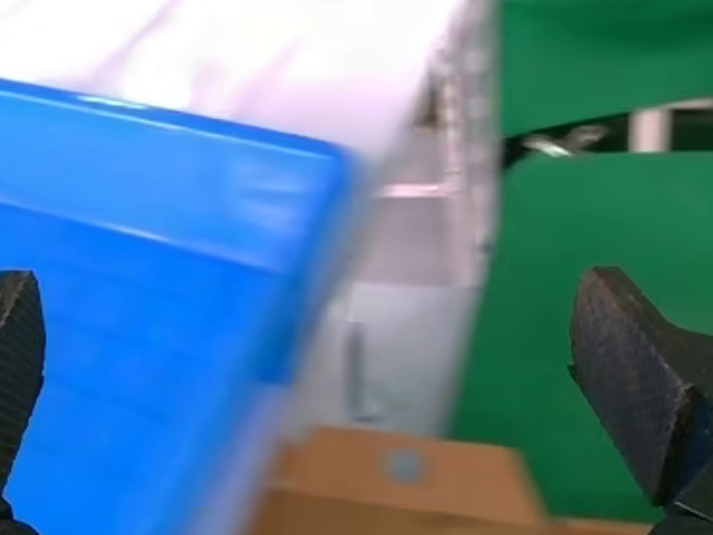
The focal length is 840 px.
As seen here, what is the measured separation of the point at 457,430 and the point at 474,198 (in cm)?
33.9

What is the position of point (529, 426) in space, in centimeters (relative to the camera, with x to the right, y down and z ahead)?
(12.3, 11.5, 63.1)

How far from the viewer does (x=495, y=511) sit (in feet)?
1.696

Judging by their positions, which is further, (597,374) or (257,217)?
(257,217)

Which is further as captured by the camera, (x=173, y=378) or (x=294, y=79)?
(x=294, y=79)

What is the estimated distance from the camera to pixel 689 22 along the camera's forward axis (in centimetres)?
126.3

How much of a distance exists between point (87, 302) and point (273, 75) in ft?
0.652

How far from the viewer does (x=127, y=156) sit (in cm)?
37.0

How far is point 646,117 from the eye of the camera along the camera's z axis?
1.379 metres

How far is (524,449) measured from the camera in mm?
616

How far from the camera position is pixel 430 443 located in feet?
1.753

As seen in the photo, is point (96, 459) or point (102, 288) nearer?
point (96, 459)

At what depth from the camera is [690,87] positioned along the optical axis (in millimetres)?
1327

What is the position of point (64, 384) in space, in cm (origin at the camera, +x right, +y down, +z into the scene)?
(-12.0, 4.8, 33.2)

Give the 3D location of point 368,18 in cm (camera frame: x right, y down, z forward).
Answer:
(0.7, -16.5, 55.2)

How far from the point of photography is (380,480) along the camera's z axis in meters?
0.531

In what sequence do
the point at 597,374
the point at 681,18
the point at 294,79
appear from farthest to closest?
the point at 681,18 > the point at 294,79 > the point at 597,374

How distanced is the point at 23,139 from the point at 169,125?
81mm

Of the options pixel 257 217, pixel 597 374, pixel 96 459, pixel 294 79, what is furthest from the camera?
pixel 294 79

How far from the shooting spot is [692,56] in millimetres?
1296

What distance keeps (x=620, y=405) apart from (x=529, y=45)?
123.5 centimetres

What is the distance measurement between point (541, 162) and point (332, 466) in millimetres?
462

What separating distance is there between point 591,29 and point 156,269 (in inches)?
41.85
